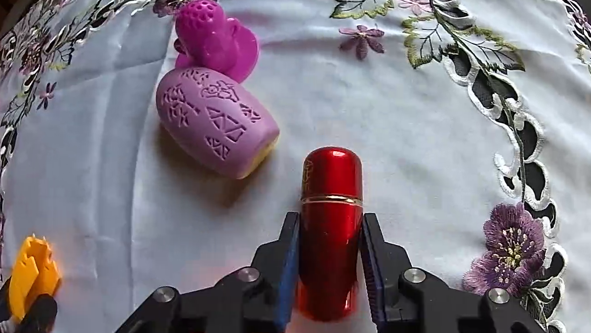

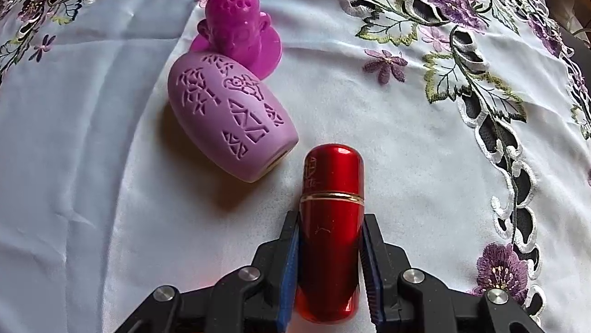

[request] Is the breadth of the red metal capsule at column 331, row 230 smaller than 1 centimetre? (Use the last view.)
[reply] No
